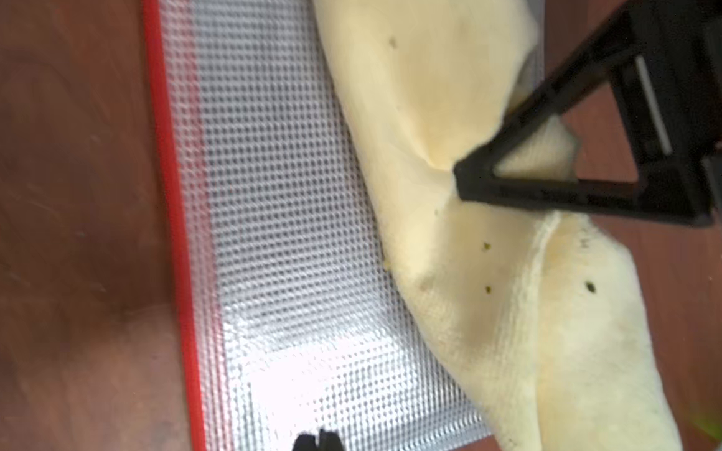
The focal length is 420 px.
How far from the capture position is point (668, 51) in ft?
0.379

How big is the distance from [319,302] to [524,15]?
0.395 feet

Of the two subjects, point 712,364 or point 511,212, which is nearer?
point 511,212

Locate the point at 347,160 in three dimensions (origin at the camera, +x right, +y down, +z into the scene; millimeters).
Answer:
(-6, -24, 163)

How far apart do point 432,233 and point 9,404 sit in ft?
0.499

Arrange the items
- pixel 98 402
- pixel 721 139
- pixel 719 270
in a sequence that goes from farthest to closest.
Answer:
pixel 719 270 → pixel 98 402 → pixel 721 139

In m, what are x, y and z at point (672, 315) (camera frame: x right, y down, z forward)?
(0.181, 0.048, 0.267)

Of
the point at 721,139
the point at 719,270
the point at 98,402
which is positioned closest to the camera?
the point at 721,139

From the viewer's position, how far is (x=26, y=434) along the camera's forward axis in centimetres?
12.8

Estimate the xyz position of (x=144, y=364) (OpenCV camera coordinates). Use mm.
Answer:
(-76, 45, 141)

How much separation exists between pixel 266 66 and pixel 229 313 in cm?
8.5

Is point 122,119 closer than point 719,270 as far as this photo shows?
Yes

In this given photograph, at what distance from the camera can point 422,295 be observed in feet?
0.549

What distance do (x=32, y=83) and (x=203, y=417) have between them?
4.69 inches

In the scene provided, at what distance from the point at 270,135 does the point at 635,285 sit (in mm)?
143

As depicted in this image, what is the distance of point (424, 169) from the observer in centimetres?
15.8

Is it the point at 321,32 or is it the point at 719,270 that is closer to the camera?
the point at 321,32

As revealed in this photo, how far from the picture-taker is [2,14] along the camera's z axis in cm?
11.4

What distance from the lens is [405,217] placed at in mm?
160

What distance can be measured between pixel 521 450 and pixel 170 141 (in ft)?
0.543

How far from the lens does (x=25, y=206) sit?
0.400 ft

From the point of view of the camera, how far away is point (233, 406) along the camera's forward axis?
154 mm

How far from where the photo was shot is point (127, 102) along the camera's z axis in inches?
5.16
